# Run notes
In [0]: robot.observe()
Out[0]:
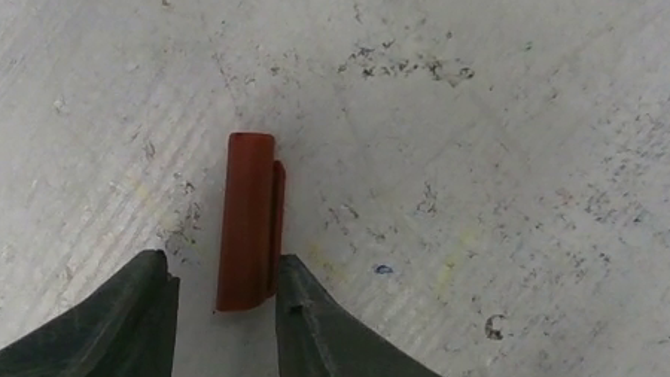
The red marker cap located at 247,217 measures 0.6 in across.
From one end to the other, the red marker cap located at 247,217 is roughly 1.7 in.
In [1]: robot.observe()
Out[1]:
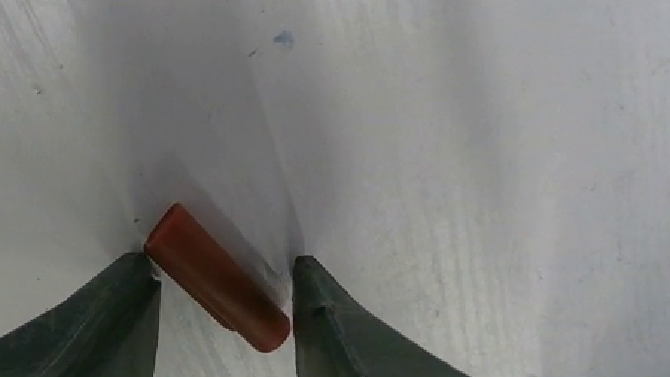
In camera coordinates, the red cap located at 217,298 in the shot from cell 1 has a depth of 5.8 in.
